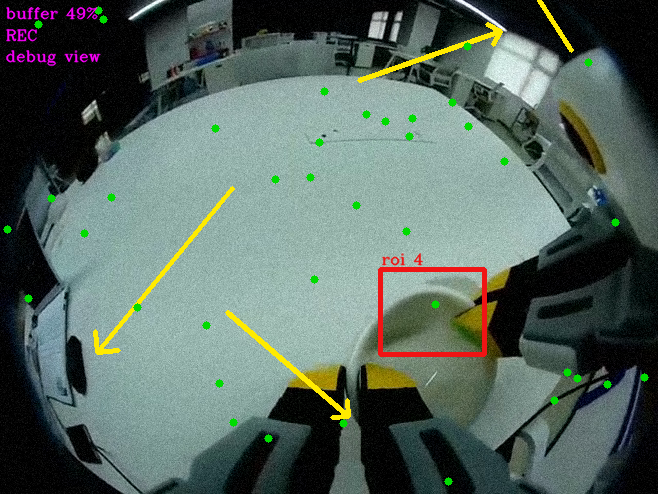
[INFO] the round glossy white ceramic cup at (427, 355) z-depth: 12.5 centimetres
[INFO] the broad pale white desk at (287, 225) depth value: 26.8 centimetres
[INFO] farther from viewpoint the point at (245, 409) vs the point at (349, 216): The point at (349, 216)
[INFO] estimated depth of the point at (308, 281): 23.8 centimetres
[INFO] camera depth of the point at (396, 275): 25.3 centimetres
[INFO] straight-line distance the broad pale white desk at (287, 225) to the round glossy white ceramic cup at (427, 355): 22.1 centimetres
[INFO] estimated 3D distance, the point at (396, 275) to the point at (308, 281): 10.2 centimetres
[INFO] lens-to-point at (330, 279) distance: 24.2 centimetres
